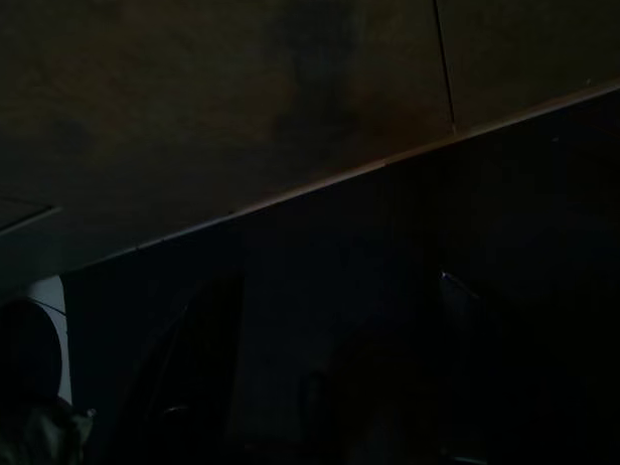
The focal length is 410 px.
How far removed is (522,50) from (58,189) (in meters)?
0.529

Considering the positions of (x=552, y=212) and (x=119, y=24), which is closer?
(x=119, y=24)

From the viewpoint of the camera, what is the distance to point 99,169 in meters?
0.446

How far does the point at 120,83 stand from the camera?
30.3 centimetres

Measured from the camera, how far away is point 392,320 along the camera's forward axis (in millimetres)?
687

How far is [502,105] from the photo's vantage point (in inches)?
20.99

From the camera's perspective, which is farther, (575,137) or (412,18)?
(575,137)

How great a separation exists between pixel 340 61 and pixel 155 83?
152 millimetres

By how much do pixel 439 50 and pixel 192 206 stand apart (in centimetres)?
46.0

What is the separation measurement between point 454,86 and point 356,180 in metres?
0.294

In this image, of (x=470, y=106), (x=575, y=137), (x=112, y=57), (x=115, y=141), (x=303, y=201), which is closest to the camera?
(x=112, y=57)

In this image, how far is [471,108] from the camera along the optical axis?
51.8 cm

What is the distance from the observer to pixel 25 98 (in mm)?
297

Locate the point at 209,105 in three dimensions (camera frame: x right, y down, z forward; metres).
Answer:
(-0.091, -0.115, 0.362)

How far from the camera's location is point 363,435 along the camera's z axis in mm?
683

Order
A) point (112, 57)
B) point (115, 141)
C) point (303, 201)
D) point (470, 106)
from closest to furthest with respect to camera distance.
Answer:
point (112, 57), point (115, 141), point (470, 106), point (303, 201)

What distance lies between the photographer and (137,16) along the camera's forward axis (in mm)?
244

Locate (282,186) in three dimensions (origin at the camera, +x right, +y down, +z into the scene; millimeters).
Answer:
(-47, -77, 679)

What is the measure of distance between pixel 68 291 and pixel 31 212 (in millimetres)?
530

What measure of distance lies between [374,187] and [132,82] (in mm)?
465

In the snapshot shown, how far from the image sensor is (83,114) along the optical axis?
332 mm

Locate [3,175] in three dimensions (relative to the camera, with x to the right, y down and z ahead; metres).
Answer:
(-0.314, -0.058, 0.409)

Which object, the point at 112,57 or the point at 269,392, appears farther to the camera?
the point at 269,392
